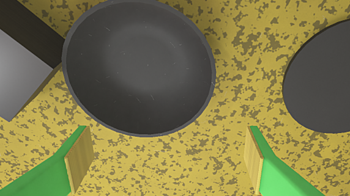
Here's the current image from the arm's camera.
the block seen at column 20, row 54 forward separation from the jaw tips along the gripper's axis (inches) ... 1.5
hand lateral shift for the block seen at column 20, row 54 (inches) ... left by 3.8
